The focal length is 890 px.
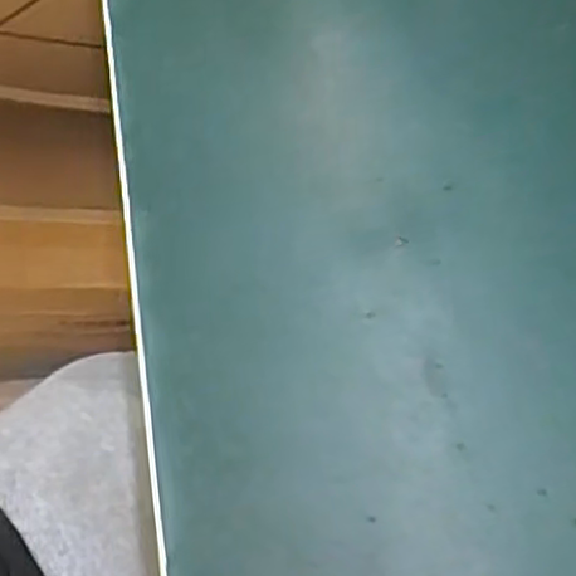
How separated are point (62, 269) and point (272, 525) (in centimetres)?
63.6

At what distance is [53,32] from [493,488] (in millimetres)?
867

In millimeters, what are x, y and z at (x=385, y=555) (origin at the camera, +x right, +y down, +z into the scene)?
(20, 55, 180)

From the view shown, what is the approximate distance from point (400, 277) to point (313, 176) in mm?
38

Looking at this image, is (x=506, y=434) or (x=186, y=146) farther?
(x=186, y=146)

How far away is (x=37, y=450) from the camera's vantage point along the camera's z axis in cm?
39.8

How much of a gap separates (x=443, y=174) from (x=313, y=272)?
0.141 feet

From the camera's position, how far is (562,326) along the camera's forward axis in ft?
0.668

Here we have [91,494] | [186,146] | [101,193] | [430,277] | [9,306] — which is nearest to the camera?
[430,277]

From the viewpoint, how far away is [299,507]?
0.186m

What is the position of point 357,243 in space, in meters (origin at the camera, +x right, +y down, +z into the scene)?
(0.017, -0.011, 0.215)

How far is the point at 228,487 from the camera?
190 millimetres

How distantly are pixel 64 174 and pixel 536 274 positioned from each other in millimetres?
787

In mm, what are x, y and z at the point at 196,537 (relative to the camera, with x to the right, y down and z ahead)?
(-19, 52, 183)

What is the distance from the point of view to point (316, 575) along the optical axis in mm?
179

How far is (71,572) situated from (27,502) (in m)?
0.036

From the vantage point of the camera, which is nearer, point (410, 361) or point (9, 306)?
point (410, 361)

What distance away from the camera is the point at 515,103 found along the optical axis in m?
0.235

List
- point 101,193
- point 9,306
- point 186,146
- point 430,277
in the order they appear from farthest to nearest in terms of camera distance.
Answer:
point 101,193 > point 9,306 > point 186,146 > point 430,277

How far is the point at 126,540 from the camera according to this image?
38.0 centimetres

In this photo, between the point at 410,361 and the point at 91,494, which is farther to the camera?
the point at 91,494

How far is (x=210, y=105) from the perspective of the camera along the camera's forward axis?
0.242 metres

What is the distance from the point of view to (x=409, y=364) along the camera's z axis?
0.199 m
